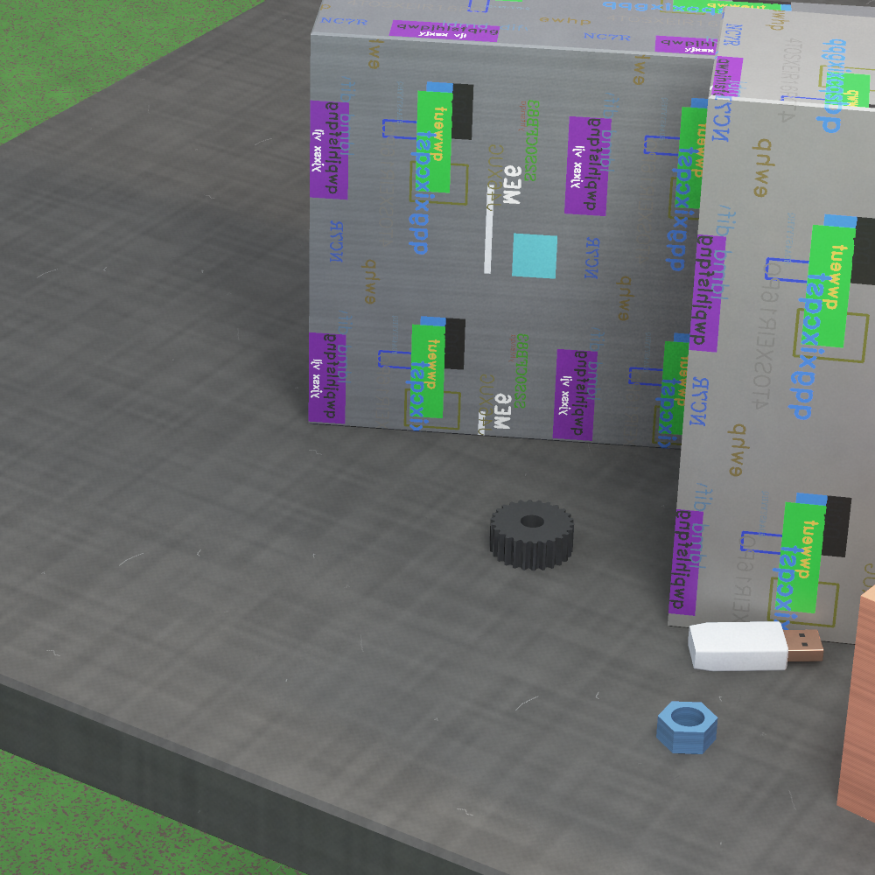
Range to the nut at x=687, y=727?
Answer: approx. 36.0 inches
what is distance between the nut at x=687, y=727 and the plug at x=751, y=646
Answer: approx. 2.0 inches
What is the distance between the camera and the plug at x=751, y=646?
Answer: approx. 37.6 inches
